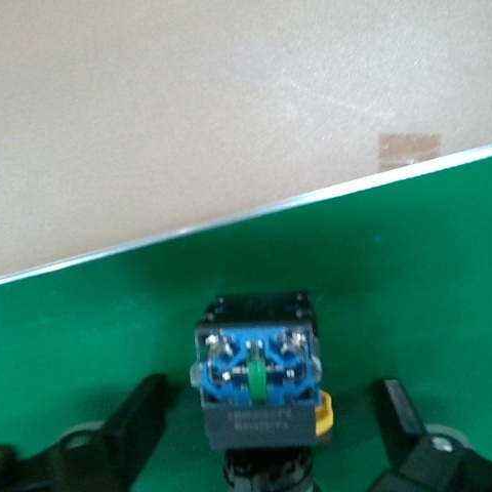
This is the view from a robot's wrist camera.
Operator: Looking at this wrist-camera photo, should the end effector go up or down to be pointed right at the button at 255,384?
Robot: Up
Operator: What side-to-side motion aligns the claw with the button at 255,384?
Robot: 0.3 centimetres to the left
